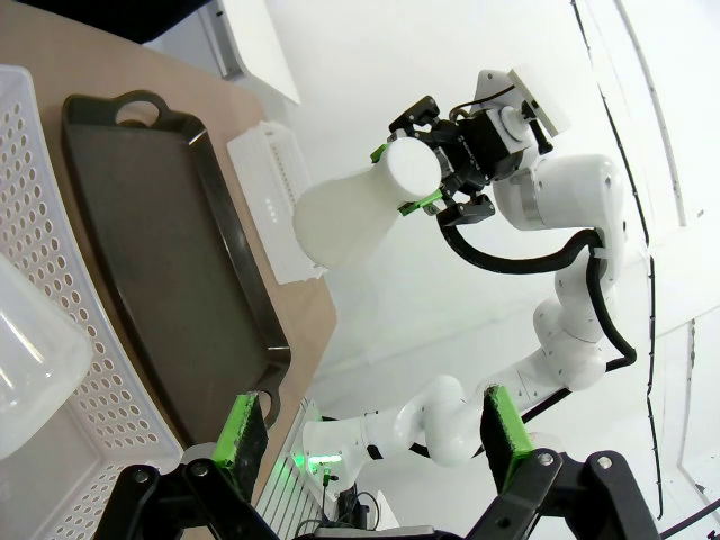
Seen from the camera, of the point at (380, 24) and the point at (491, 284) the further one is the point at (491, 284).
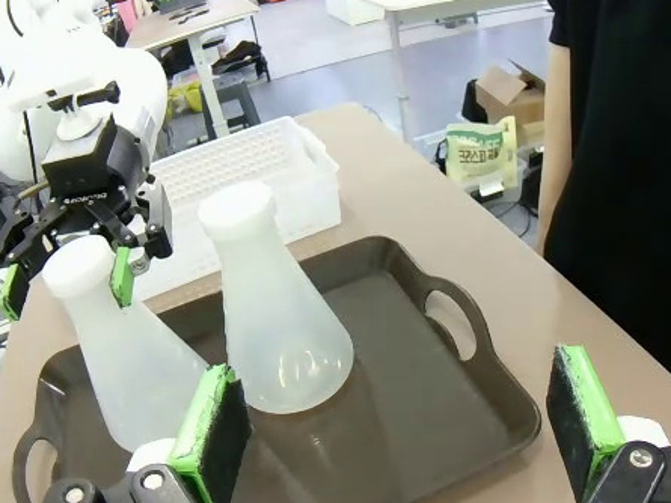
Seen from the camera, of the point at (153, 44) and the point at (425, 470) the further one is the point at (153, 44).
